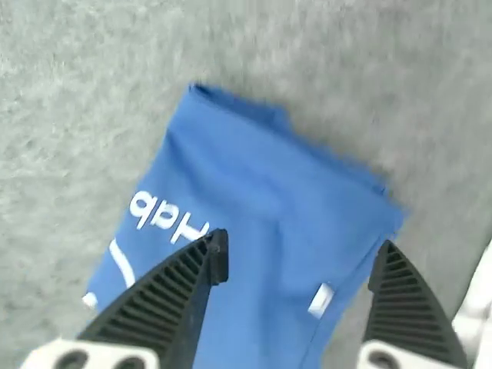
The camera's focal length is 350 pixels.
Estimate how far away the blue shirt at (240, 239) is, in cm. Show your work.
Physical size: about 15.8 cm
Opposite edges: (140, 181), (349, 302)
Size in the image = sqrt((349 - 140)^2 + (302 - 181)^2) = 241 px
Depth = focal length * physical size / size in the image = 350 * 15.8 / 241 = 22.9 cm
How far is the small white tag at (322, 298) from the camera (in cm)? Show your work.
Physical size: about 2.3 cm
Opposite edges: (312, 315), (329, 287)
Size in the image = sqrt((329 - 312)^2 + (315 - 287)^2) = 33 px
Depth = focal length * physical size / size in the image = 350 * 2.3 / 33 = 24.4 cm
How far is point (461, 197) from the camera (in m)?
0.21
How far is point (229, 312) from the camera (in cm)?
23.6
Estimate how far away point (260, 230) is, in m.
0.23
